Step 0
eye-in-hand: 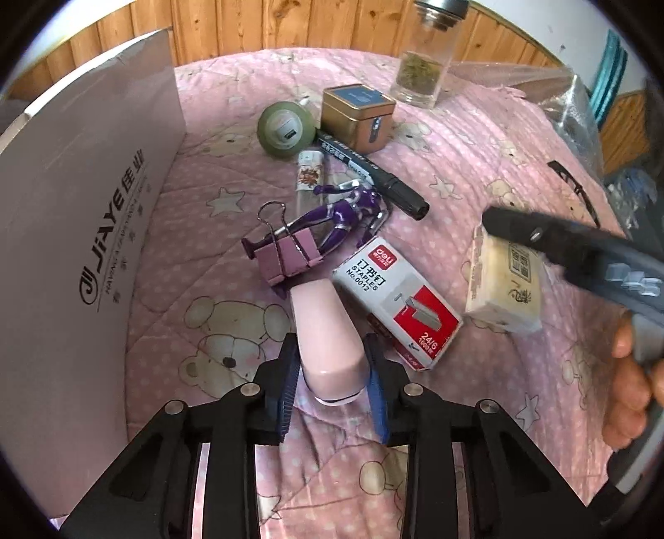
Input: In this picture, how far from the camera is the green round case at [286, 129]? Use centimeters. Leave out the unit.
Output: 16.3
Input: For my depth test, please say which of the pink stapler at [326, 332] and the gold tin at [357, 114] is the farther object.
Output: gold tin
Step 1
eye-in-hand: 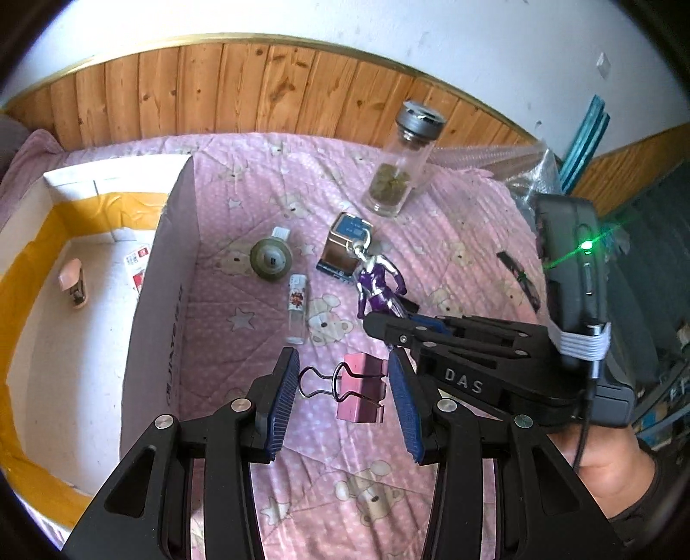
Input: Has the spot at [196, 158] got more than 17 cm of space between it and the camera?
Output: yes
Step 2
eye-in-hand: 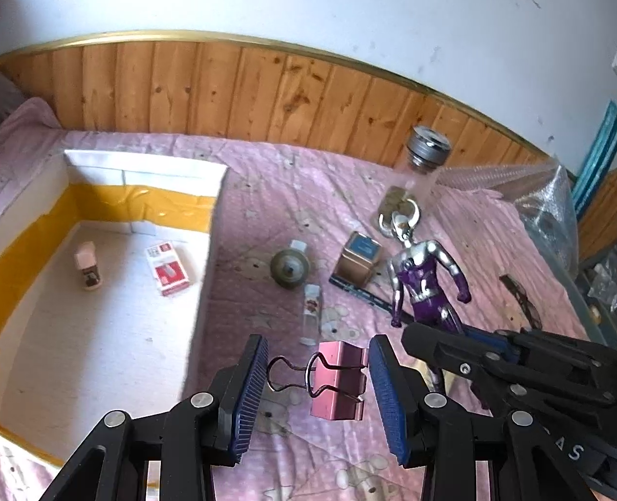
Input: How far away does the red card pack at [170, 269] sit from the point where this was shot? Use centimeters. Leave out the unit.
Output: 32.1
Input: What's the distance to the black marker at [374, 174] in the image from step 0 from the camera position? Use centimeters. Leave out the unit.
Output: 17.3
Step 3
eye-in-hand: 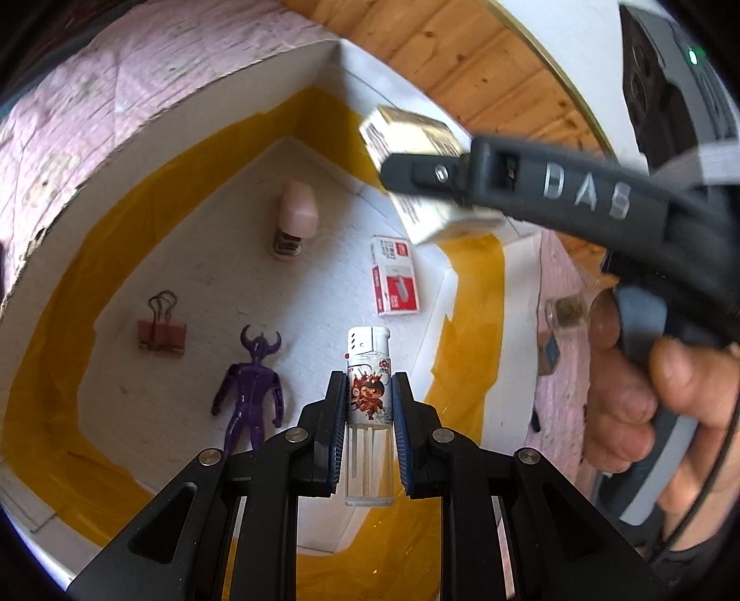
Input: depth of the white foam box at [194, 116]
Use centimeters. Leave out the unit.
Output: 8.4
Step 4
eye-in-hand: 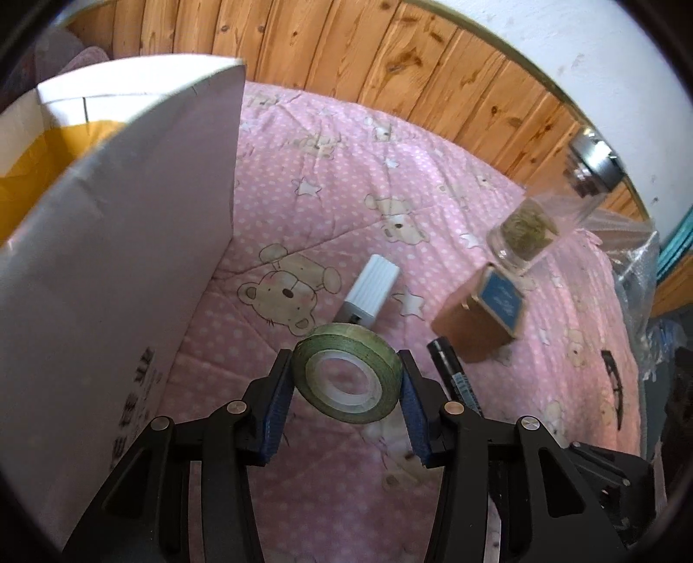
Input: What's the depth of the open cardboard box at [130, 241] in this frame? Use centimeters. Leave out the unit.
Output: 5.9
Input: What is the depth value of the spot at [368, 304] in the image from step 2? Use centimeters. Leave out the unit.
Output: 38.5
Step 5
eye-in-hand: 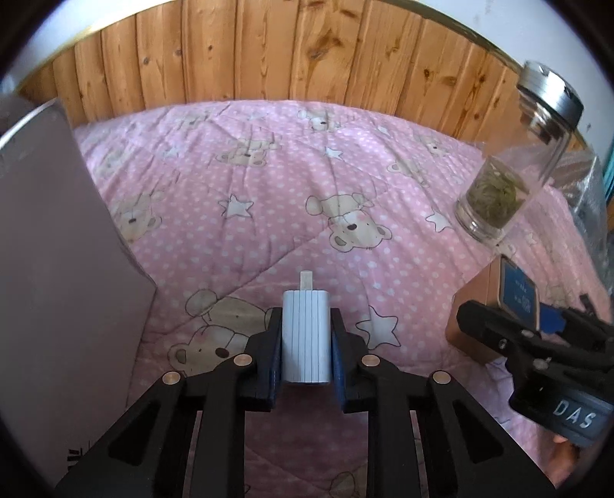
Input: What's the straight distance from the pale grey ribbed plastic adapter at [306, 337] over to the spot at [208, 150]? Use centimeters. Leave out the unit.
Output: 21.6
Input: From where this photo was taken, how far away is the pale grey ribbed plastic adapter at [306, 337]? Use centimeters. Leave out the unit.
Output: 9.7
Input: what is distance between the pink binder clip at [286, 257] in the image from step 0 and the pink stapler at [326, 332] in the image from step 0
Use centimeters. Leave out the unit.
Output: 5.5
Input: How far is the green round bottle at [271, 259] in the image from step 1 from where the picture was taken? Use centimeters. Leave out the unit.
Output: 28.4
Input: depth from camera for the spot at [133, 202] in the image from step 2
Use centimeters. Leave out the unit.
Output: 32.7
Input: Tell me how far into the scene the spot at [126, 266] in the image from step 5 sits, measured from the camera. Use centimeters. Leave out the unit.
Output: 9.2
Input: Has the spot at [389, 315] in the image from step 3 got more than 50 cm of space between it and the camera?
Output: no
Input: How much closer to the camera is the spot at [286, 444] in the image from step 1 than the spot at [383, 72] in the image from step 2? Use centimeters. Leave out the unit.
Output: 35.1
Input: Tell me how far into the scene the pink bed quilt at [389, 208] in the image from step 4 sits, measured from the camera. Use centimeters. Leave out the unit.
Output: 24.1
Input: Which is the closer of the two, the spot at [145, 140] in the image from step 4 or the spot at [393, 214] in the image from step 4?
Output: spot at [145, 140] in the image from step 4
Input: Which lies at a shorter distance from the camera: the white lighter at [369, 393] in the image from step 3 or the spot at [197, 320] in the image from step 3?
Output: white lighter at [369, 393] in the image from step 3
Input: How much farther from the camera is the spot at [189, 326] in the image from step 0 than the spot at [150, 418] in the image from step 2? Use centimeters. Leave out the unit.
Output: 5.2
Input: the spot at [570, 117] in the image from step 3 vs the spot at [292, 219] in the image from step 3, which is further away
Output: spot at [570, 117] in the image from step 3
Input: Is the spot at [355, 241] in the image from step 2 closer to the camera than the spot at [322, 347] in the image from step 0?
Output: no
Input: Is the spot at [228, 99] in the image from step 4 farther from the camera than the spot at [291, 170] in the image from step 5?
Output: no
